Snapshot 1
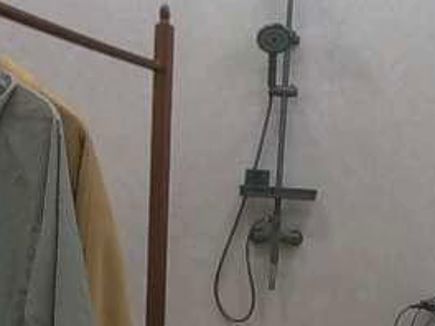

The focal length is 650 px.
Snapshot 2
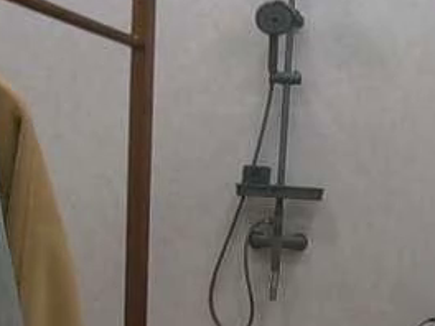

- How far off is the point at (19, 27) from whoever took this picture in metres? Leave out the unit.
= 2.30
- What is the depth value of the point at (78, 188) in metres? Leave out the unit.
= 2.26
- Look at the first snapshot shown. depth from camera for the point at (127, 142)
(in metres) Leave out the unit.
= 2.50
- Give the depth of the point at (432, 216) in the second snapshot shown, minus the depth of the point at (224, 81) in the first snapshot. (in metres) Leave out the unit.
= -0.36
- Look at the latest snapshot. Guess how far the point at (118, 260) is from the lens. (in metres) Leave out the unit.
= 2.23
